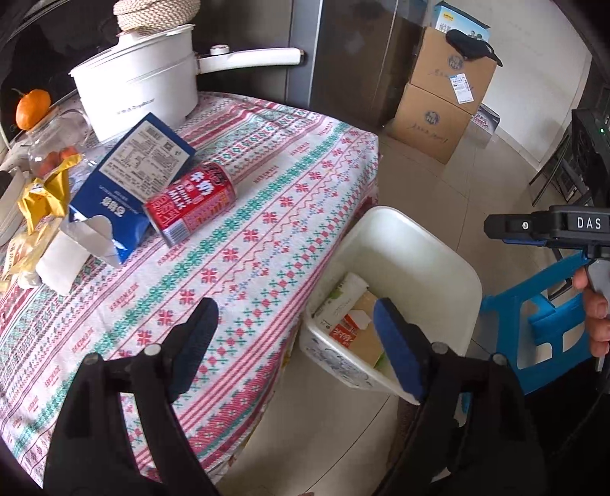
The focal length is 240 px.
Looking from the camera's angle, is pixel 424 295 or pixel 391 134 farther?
pixel 391 134

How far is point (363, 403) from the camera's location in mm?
388

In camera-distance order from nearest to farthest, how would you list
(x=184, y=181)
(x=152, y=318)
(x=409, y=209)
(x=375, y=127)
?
(x=152, y=318) → (x=184, y=181) → (x=409, y=209) → (x=375, y=127)

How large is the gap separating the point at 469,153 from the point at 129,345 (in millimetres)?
1678

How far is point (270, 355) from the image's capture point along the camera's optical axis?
168 mm

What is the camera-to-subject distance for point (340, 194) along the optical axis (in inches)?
10.23

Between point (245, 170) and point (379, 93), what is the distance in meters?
0.76

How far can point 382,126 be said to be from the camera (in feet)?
3.29

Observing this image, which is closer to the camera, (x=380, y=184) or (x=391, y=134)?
(x=380, y=184)

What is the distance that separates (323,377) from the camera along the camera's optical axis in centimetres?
41.6

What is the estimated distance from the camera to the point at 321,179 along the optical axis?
276mm

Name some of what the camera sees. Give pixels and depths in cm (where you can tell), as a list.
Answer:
- red can (191, 202): 19.1 cm
- white bottle (339, 296): 43.8 cm
- blue stool (541, 313)
- white bin (419, 244): 32.7 cm
- white pot (141, 84): 22.6 cm
- blue carton (130, 183): 19.8 cm

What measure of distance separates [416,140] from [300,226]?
997 mm

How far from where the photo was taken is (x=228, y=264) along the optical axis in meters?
0.21

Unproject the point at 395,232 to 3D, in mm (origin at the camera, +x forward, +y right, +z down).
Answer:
(348, 159, -12)

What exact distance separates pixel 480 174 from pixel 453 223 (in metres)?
0.60

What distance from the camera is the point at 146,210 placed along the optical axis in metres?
0.17

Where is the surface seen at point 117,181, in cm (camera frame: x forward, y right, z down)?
(18.6, -18.5, -6.2)
